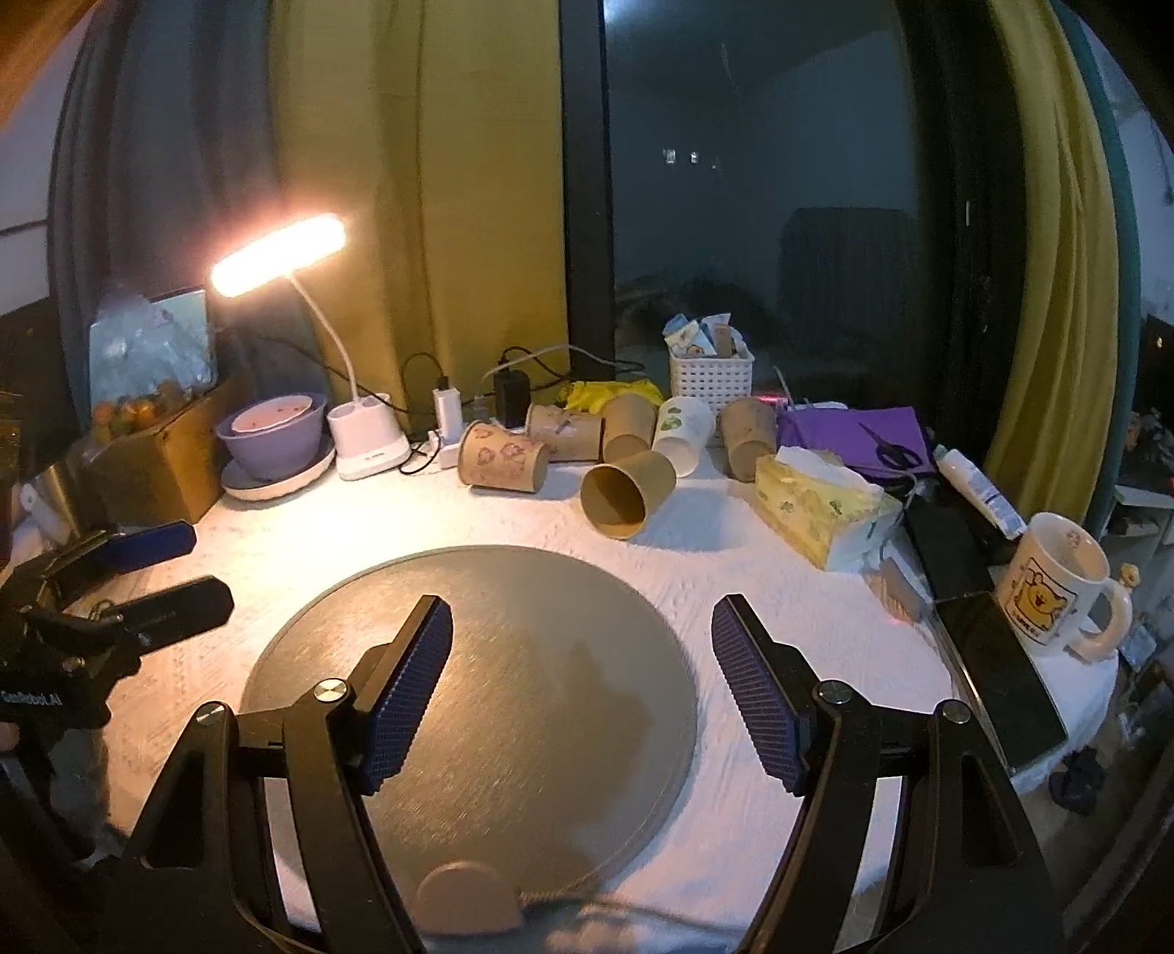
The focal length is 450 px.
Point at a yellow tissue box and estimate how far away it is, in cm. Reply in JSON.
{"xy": [822, 507], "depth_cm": 33.2}
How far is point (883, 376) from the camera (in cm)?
86.6
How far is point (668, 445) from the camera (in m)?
0.48
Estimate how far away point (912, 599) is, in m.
0.27
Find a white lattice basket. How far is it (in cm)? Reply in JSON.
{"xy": [712, 376], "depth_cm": 51.7}
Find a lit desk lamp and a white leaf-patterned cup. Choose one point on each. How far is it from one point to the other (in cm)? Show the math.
Lit desk lamp: pixel (279, 254), depth ≈ 33.2 cm
White leaf-patterned cup: pixel (683, 435), depth ≈ 47.3 cm
Offset across the image ≈ 44.3 cm
Depth offset = 47.3 − 33.2 = 14.1 cm
Straight-line distance = √(offset across the image² + depth offset²) = √(44.3² + 14.1²) = 46.5 cm
